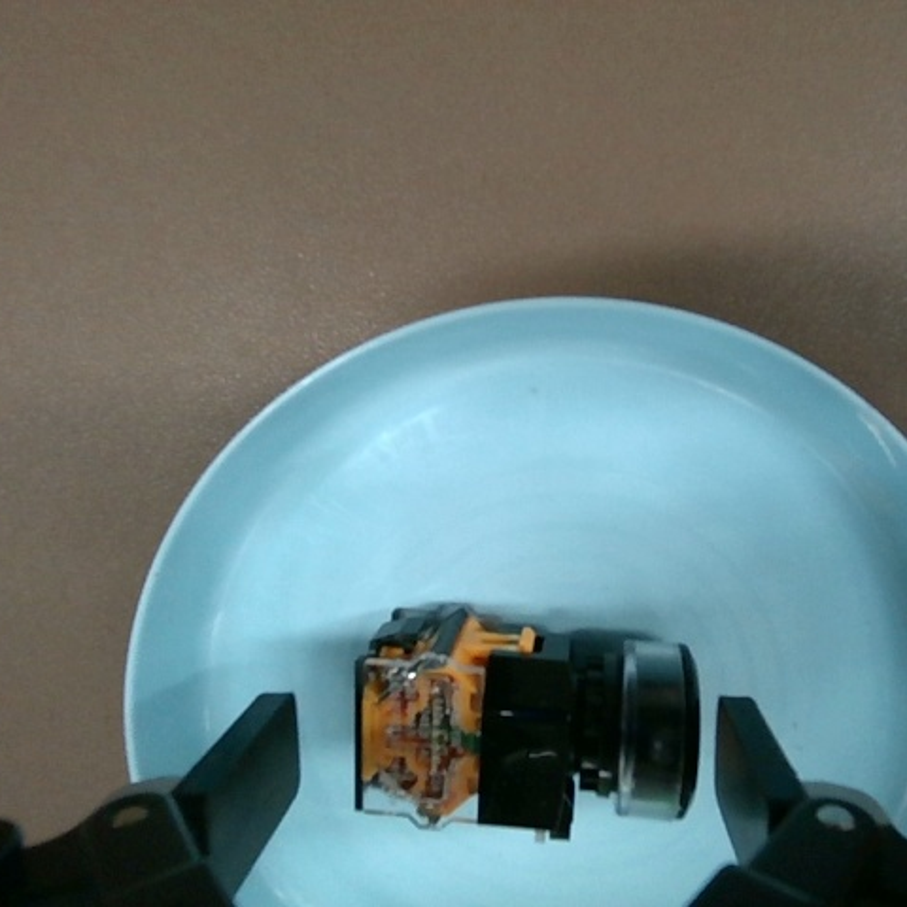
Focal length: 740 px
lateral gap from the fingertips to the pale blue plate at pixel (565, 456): right 1.3 cm
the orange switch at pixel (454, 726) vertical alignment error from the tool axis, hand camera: up 1.4 cm
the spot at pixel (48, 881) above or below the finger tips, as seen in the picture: below
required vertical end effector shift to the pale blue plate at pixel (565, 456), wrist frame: up 6.4 cm
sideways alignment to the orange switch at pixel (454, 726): left 0.8 cm
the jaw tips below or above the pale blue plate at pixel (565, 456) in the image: below
